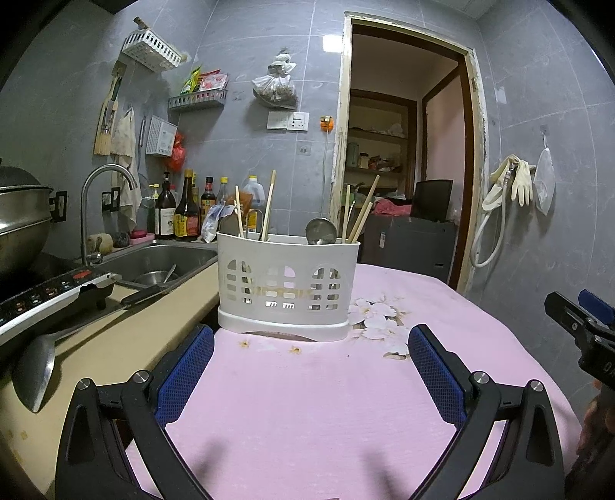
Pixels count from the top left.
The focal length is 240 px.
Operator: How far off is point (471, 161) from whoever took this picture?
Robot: 0.92 m
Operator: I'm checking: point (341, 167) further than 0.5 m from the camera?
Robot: yes
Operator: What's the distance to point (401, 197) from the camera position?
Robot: 2.06 m
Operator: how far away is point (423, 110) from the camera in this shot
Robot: 1.76 m
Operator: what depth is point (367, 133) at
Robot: 2.01 m
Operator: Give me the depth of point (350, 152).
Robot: 2.09 m
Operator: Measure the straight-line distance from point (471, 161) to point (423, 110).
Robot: 1.30 m
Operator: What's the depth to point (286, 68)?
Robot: 0.73 m
